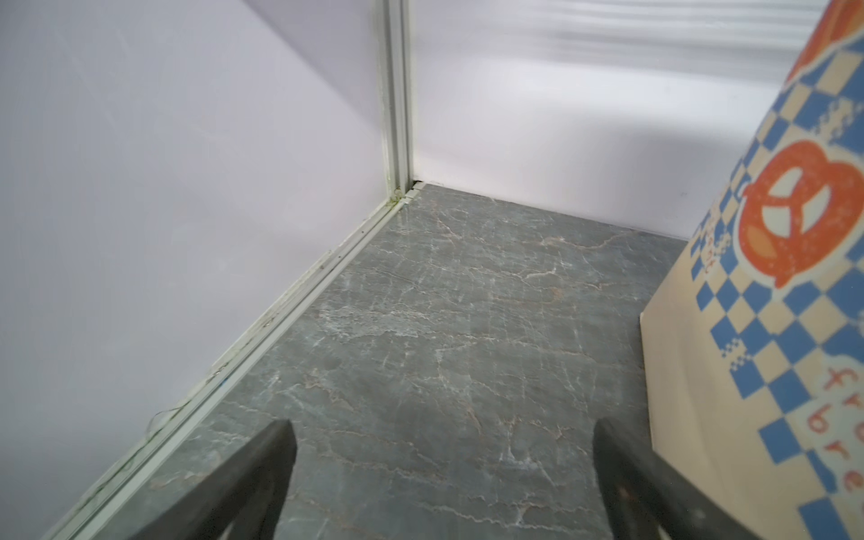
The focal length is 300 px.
The axial distance from the jaws to the bag located at (x=771, y=327) is 3 cm.
The lateral move that lines the hand up with the bag located at (x=771, y=327) is 13 cm right.
